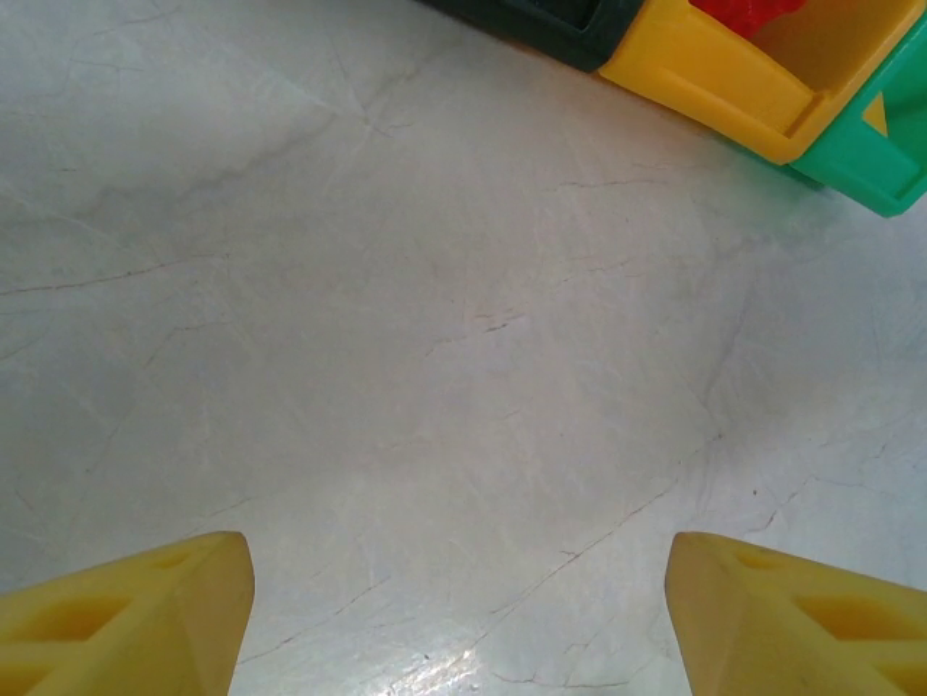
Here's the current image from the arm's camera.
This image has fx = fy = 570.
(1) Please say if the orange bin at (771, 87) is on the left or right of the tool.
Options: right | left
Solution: right
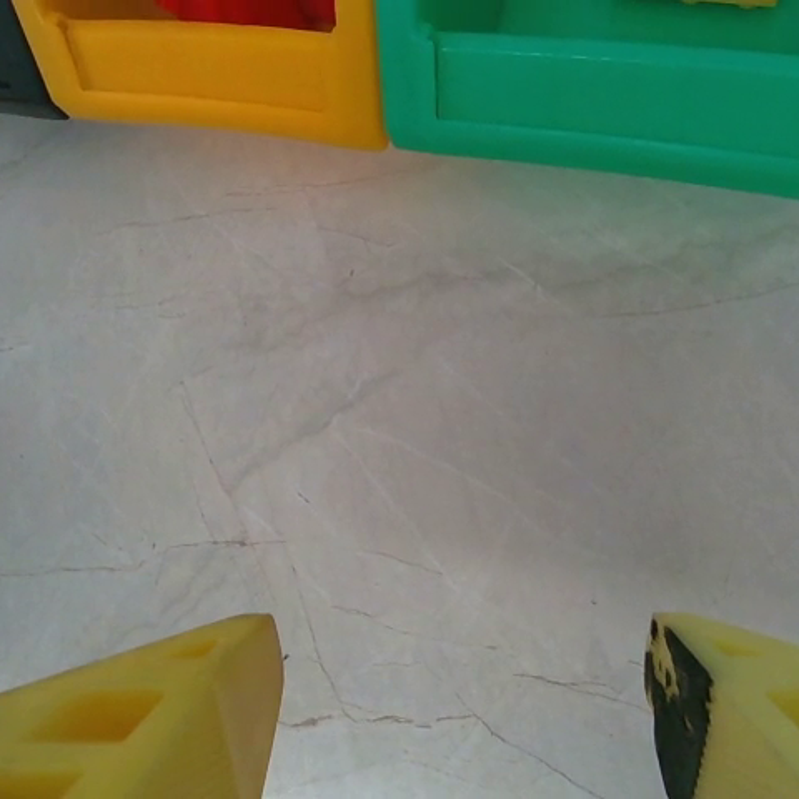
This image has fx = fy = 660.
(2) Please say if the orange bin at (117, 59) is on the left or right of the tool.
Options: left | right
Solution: left
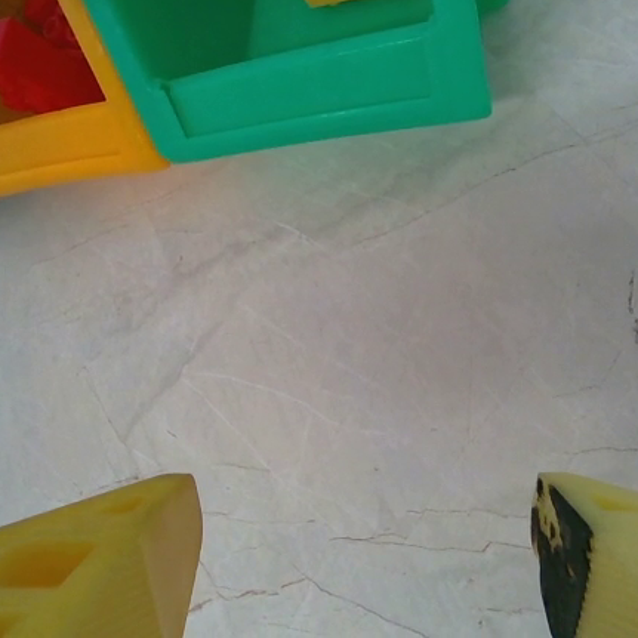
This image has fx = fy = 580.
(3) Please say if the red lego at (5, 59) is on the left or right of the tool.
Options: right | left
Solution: left
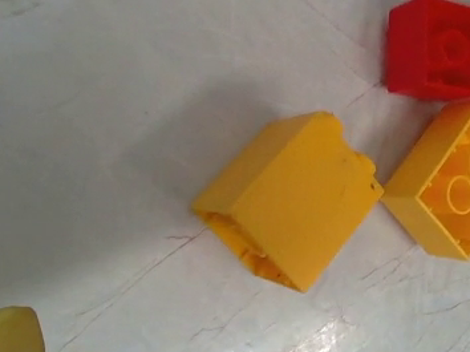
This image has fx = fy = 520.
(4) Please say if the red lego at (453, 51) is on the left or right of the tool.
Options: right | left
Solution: right
